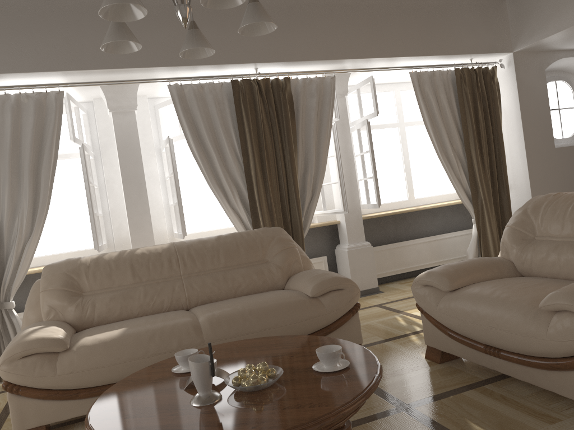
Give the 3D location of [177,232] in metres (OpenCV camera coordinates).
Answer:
(-1.03, 0.16, 4.69)

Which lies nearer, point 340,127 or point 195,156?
point 195,156

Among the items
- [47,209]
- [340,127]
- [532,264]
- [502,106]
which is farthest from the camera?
[502,106]

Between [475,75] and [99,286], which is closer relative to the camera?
[99,286]

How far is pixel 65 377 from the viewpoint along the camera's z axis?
2.62 meters

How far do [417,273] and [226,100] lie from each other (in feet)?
9.95

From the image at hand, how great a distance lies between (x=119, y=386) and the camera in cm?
212

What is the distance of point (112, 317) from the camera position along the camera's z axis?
3215 mm

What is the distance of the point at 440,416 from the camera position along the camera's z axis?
89.4 inches

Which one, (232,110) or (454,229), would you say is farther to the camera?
(454,229)

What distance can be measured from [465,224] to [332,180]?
6.36ft

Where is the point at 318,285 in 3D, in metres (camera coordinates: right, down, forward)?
(0.20, 0.45, 3.18)

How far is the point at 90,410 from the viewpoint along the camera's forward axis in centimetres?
190

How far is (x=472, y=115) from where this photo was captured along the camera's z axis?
17.0 ft

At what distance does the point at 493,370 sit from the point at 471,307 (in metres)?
0.44

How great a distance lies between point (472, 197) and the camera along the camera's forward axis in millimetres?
5164

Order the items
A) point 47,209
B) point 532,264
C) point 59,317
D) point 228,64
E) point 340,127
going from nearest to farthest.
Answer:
point 532,264, point 59,317, point 47,209, point 228,64, point 340,127

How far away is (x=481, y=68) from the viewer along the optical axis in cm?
524

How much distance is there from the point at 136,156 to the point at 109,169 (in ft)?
1.44

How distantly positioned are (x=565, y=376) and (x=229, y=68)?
3.42 metres

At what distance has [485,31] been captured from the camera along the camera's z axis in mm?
5128

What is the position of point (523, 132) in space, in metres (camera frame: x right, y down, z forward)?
(2.51, -0.87, 5.26)

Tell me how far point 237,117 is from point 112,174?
137cm
